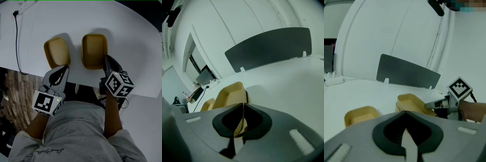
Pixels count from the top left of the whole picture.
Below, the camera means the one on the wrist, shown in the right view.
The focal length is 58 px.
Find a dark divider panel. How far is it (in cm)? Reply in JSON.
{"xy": [407, 72], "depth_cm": 56.3}
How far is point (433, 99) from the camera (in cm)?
54.1
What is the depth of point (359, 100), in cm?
24.4
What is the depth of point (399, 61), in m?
0.49
